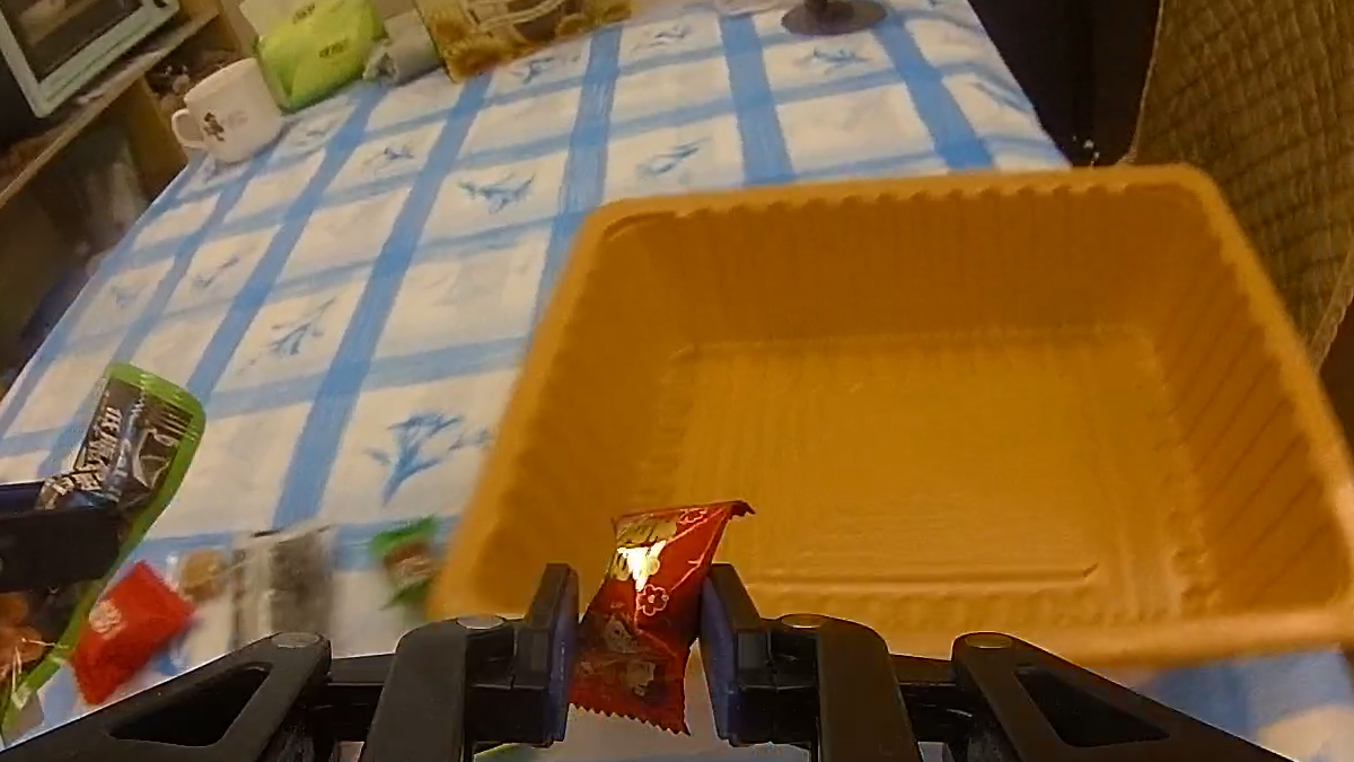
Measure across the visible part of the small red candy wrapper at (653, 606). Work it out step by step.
Physical size ≈ 3.9 cm
Edge pixels: (622, 717), (683, 506)
Apparent size = √((683 - 622)² + (717 - 506)²) = 220 px
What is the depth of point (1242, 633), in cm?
16.6
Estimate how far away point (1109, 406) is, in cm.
30.3
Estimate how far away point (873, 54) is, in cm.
57.3
